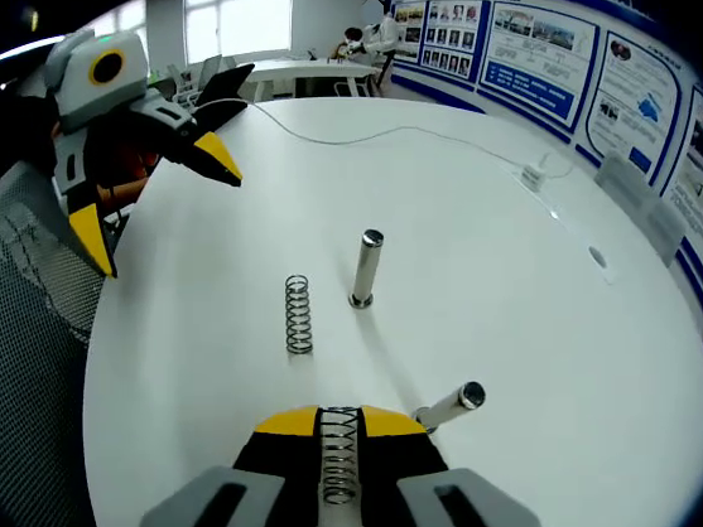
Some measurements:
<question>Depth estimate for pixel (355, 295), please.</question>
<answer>about 178 millimetres</answer>
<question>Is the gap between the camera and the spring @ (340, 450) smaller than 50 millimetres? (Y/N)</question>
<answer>N</answer>
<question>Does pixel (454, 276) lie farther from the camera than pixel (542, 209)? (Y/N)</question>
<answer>N</answer>
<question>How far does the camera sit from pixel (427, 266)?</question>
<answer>about 213 millimetres</answer>
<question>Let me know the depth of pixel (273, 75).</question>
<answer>about 1566 millimetres</answer>
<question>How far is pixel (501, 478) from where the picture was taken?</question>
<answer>about 101 millimetres</answer>
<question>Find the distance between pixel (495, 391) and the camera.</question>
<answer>about 142 millimetres</answer>
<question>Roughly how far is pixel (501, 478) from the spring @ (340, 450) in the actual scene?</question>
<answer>about 104 millimetres</answer>
